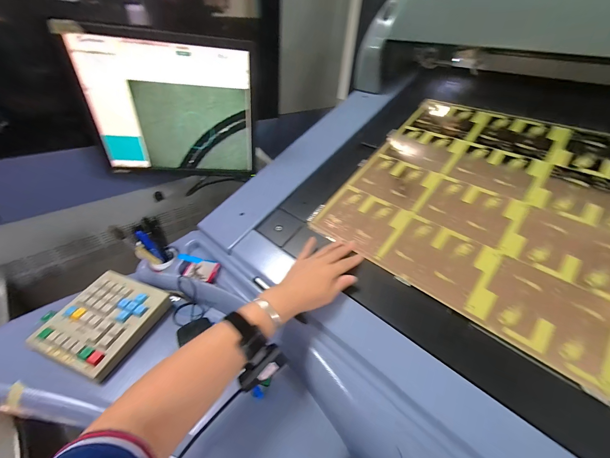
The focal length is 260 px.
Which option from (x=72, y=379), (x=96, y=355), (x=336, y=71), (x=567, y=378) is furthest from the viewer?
(x=336, y=71)

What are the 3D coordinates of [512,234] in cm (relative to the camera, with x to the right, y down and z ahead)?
(34.6, 0.9, 43.4)

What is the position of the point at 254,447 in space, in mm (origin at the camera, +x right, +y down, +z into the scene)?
(-70, 307, 366)

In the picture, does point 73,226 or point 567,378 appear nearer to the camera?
point 567,378

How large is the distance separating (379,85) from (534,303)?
0.651 m

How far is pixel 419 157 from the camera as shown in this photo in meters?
0.581

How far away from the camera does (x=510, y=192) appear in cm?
48.4

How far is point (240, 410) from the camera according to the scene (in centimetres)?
37.8

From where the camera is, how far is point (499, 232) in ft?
1.446

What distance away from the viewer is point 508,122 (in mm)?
589

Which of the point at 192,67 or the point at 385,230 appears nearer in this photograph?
the point at 385,230

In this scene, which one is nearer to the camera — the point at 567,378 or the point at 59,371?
the point at 567,378

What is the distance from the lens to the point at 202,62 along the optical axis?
0.560m

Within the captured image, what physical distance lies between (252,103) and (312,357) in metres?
0.555

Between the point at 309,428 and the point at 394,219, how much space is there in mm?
368

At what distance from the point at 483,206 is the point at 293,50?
83.3cm

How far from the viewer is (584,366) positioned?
324 millimetres

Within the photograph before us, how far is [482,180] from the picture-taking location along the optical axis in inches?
20.15

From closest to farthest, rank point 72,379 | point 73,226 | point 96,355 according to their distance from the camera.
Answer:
1. point 96,355
2. point 72,379
3. point 73,226

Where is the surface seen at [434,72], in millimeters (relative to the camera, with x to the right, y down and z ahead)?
(363, -439, 730)

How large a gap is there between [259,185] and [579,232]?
23.18 inches

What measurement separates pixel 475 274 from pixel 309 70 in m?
0.946

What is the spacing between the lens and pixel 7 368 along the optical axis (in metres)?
0.450
